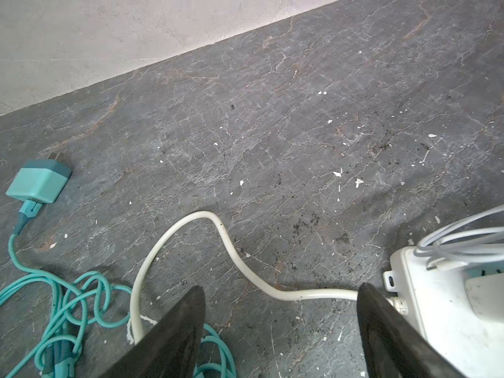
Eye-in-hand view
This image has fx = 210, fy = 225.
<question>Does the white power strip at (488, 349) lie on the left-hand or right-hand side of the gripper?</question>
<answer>Right.</answer>
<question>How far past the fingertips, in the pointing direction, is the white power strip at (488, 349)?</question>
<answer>0.6 inches.</answer>
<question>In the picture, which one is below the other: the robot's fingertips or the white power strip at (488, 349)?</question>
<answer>The white power strip at (488, 349).</answer>
